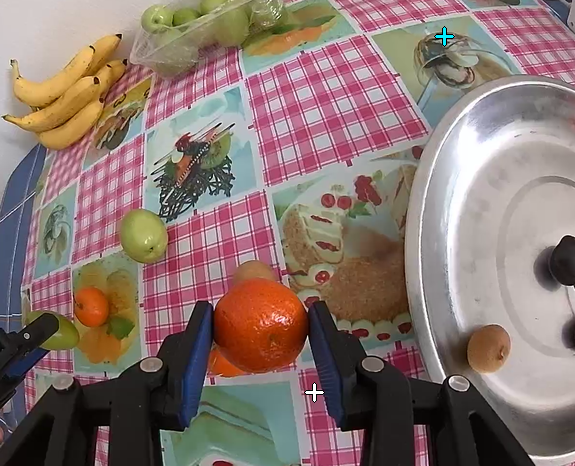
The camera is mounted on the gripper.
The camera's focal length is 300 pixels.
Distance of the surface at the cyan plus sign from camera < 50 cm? yes
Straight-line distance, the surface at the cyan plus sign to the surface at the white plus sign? Approximately 29.6 cm.
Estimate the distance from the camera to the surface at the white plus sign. Estimated at 15.8 cm.
